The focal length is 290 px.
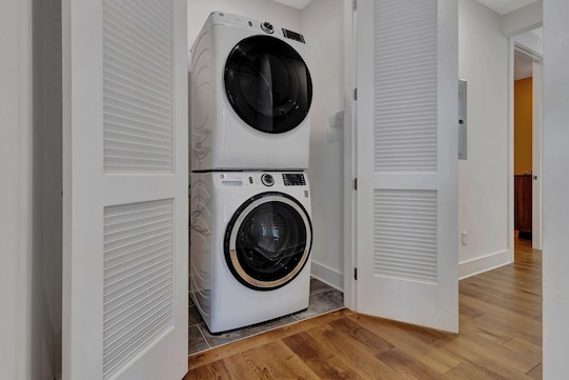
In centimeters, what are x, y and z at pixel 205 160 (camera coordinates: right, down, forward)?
(-47, -18, 172)

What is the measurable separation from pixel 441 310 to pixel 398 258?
0.36m

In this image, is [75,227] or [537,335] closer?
[75,227]

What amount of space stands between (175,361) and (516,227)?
4.83 meters

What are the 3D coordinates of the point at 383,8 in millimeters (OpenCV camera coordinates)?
(631, -1156, 1770)

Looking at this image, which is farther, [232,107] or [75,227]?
[232,107]

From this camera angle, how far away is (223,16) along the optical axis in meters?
1.58

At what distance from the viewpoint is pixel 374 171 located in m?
1.85

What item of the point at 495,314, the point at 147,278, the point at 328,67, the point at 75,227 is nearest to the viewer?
the point at 75,227

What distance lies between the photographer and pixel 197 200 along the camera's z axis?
72.5 inches

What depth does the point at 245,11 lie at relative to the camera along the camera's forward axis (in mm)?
2481

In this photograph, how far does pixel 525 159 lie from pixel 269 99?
5.23 meters

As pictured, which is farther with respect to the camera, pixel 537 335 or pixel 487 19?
pixel 487 19

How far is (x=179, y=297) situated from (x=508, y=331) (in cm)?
184

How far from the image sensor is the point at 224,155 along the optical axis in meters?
1.61

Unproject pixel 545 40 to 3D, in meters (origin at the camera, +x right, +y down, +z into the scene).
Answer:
(0.96, -0.55, 1.02)

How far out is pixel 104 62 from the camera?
88 cm

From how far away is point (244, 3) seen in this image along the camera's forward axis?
2.47m

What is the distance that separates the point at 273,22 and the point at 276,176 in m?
1.73

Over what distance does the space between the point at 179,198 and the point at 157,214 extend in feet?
0.44

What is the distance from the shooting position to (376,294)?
187 centimetres

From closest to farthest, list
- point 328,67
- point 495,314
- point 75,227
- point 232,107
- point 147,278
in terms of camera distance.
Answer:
1. point 75,227
2. point 147,278
3. point 232,107
4. point 495,314
5. point 328,67

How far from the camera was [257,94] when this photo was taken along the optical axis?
1660mm
